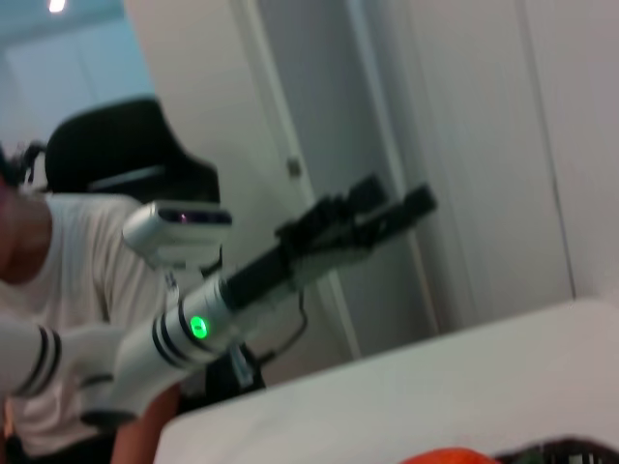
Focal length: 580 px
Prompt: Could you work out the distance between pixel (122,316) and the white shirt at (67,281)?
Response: 0.101 m

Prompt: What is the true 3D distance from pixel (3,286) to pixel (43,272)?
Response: 0.062 m

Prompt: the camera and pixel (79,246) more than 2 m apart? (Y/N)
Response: N

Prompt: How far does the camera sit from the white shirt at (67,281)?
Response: 0.916 m

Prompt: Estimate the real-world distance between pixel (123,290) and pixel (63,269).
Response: 0.099 m

